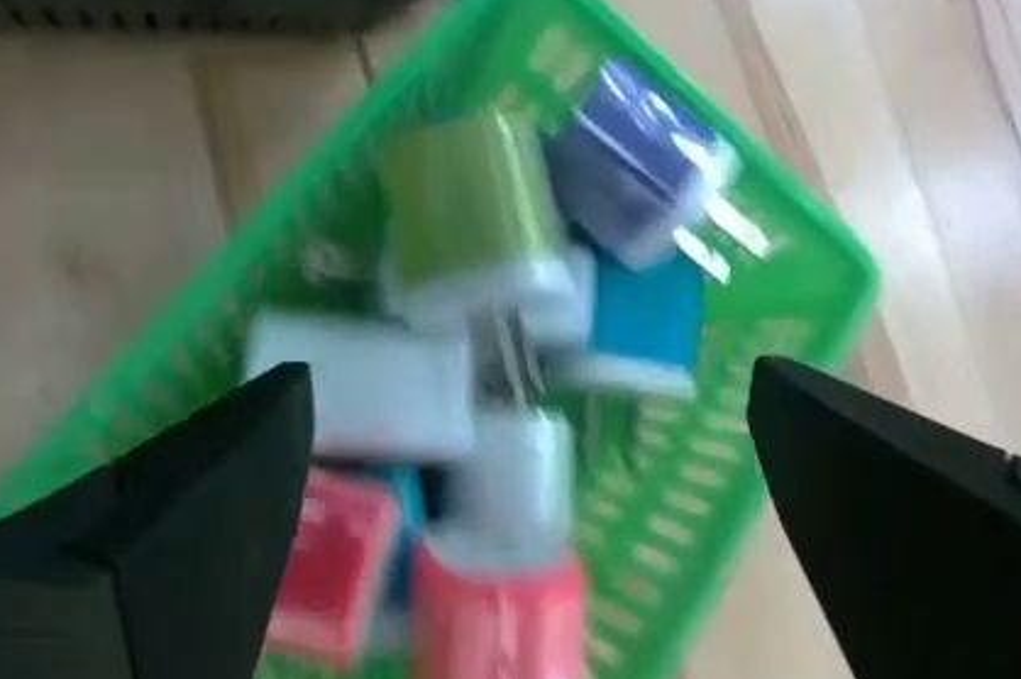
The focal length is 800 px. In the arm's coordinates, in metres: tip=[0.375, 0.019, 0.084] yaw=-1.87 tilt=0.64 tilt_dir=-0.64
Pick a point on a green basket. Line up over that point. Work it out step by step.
Green basket: at (526, 32)
Where the gripper would land: (463, 422)
Error right in the picture ~ 0.012 m
Error up in the picture ~ 0.085 m
Picture right, in the arm's axes = (cos(yaw), sin(yaw)) = (cos(-1.87), sin(-1.87)) = (-0.295, -0.956)
Picture up, in the arm's axes = (-sin(yaw), cos(yaw)) = (0.956, -0.295)
Move = error right * picture right + error up * picture up = 0.012 * (-0.295, -0.956) + 0.085 * (0.956, -0.295) = (0.078, -0.037) m
Target = tip + move = (0.375, 0.019) + (0.078, -0.037) = (0.453, -0.018) m
Length of the move = sqrt(0.078**2 + (-0.037)**2) = 0.086 m
Lined up before the move (within 0.02 m)? 0.086 >= 0.02, so no
